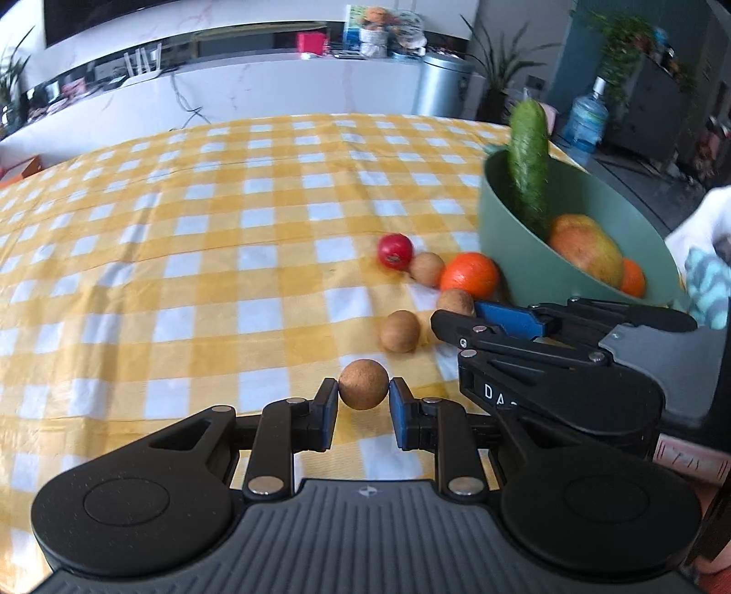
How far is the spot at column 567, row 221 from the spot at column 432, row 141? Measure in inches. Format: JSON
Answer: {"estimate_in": 10.6}
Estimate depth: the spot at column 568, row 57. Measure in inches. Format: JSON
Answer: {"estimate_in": 64.4}
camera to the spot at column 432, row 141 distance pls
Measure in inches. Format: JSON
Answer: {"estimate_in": 17.8}
